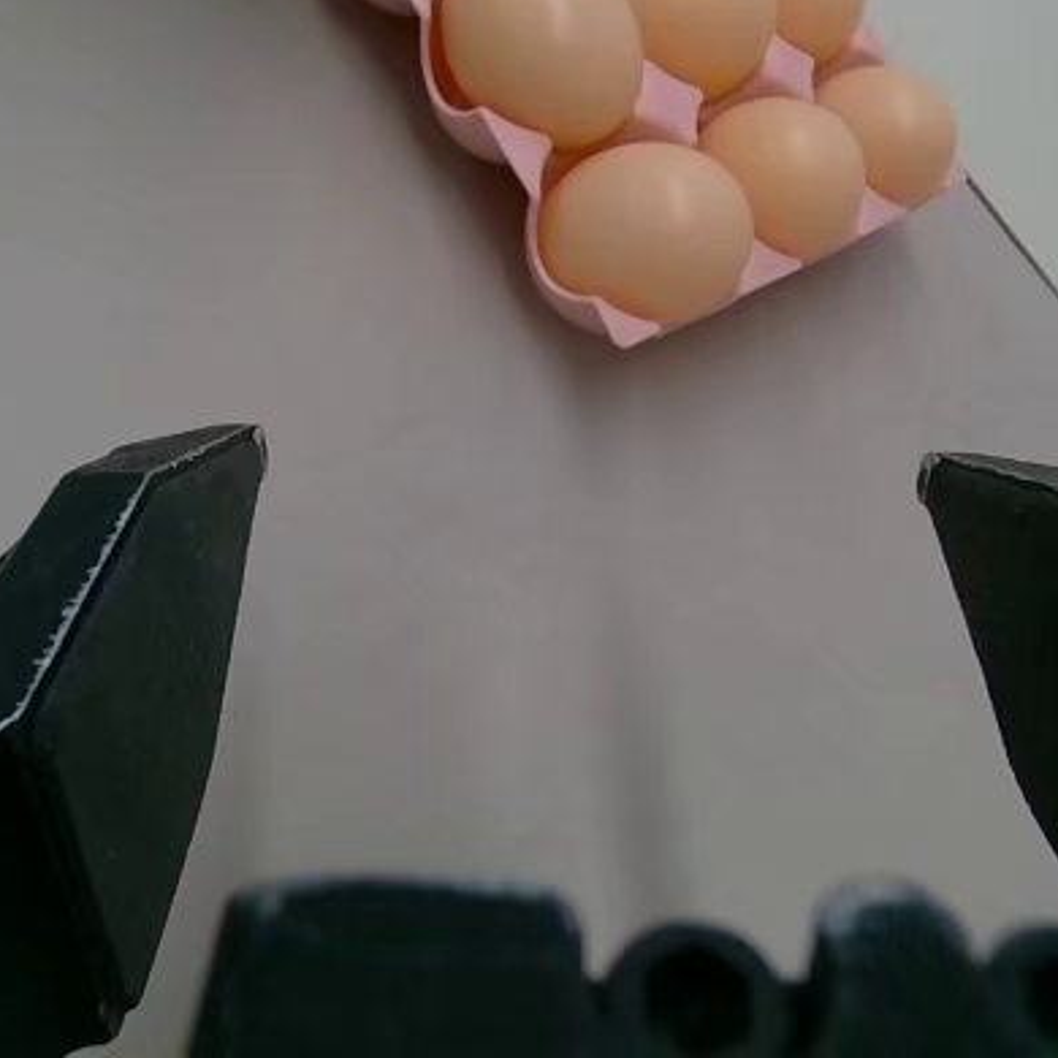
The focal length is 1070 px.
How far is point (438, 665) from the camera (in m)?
0.189
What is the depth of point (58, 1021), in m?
0.064
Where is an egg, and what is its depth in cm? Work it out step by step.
Position in the image: (649, 223)
Edge pixels: (543, 198), (746, 256)
Span in the image = sqrt((746 - 543)**2 + (256 - 198)**2) = 211 px
Real span ~ 4.3 cm
Distance from the camera = focal length * real span / span in the image = 1070 * 4.3 / 211 = 21.8 cm
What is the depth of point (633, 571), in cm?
21.5
